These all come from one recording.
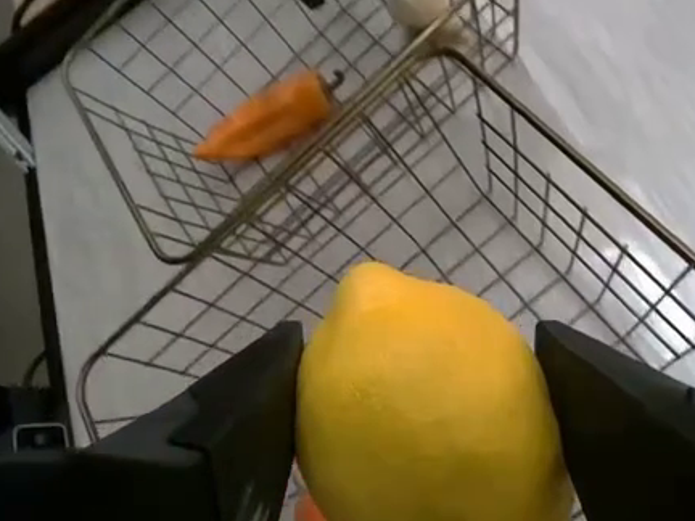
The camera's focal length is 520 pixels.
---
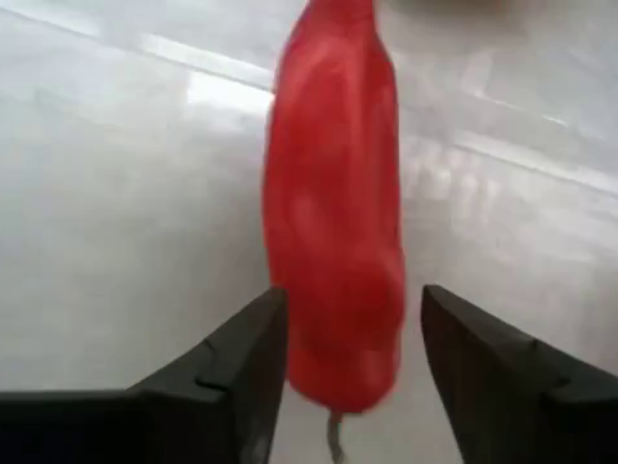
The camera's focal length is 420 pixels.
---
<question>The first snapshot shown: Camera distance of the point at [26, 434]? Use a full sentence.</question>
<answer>The camera's distance to the point at [26, 434] comes out to 44.1 cm.</answer>
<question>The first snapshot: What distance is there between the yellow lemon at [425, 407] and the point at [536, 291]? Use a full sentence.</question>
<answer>The actual distance between the yellow lemon at [425, 407] and the point at [536, 291] is close to 26.9 cm.</answer>
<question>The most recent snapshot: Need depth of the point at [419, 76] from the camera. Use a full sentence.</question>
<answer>The scene depth at the point at [419, 76] is 14.3 cm.</answer>
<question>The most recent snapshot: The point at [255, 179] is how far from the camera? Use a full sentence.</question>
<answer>Relative to the camera, the point at [255, 179] sits at a depth of 14.7 cm.</answer>
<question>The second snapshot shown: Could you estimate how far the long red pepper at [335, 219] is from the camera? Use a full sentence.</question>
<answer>The depth of the long red pepper at [335, 219] is 11.7 cm.</answer>
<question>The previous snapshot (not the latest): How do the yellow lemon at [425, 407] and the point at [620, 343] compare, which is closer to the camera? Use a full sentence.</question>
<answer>Looking at the yellow lemon at [425, 407] and the point at [620, 343], the camera sits closer to the yellow lemon at [425, 407].</answer>
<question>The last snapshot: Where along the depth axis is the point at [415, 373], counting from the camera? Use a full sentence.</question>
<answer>The point at [415, 373] sits 15.9 cm from the camera.</answer>
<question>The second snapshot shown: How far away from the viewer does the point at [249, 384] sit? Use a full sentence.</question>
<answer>The distance between the lens and the point at [249, 384] is 7.1 cm.</answer>
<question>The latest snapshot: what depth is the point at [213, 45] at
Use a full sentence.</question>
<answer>The point at [213, 45] sits 14.0 cm from the camera.</answer>
